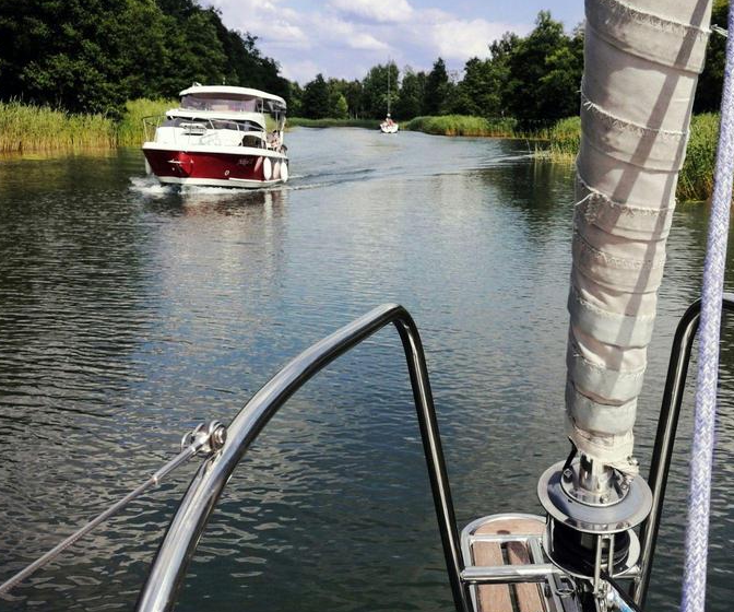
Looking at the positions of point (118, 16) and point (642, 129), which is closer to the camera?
point (642, 129)

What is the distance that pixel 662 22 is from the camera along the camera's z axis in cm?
133

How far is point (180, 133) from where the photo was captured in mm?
21169

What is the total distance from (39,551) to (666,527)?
3036 millimetres

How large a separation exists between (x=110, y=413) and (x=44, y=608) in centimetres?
226

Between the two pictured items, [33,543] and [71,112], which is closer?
[33,543]

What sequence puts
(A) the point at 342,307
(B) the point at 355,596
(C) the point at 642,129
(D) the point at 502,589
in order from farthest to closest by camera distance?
(A) the point at 342,307 > (B) the point at 355,596 > (D) the point at 502,589 > (C) the point at 642,129

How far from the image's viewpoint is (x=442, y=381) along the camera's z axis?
6.83 meters

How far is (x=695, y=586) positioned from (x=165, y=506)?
399cm

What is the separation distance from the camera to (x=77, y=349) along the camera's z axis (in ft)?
25.4

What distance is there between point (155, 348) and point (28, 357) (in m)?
0.96

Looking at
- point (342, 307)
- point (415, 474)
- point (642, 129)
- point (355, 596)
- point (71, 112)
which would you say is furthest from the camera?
point (71, 112)

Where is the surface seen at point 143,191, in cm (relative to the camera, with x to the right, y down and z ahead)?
(-475, -244, 2021)

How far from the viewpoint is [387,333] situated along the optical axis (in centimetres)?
825

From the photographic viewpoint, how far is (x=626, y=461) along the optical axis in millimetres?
1661

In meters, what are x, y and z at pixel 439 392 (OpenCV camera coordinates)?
(0.52, 0.61, 6.58)

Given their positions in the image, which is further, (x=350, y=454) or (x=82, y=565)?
(x=350, y=454)

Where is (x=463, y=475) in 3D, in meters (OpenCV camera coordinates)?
(0.54, 0.95, 5.21)

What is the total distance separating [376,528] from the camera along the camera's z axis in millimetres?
4654

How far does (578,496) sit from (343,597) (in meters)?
2.60

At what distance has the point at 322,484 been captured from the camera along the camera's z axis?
5127 millimetres

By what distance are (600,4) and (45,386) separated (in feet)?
20.0

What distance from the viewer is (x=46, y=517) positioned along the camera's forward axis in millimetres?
4763
